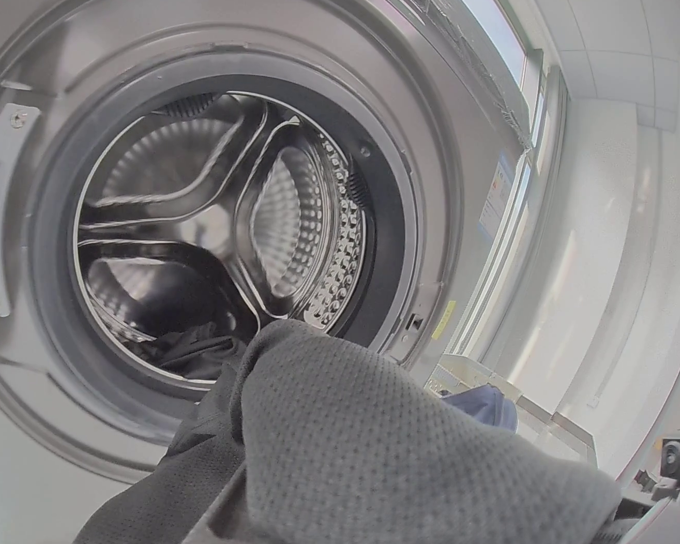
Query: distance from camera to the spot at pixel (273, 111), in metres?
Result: 0.429m
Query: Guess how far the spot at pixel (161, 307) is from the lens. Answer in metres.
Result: 0.399m
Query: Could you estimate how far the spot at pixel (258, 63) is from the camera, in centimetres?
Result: 14.0cm
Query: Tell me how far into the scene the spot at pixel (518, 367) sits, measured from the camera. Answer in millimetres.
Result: 1901mm
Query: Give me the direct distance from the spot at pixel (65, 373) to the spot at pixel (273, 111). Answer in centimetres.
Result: 47.8cm
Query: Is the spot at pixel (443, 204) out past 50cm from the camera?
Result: nope
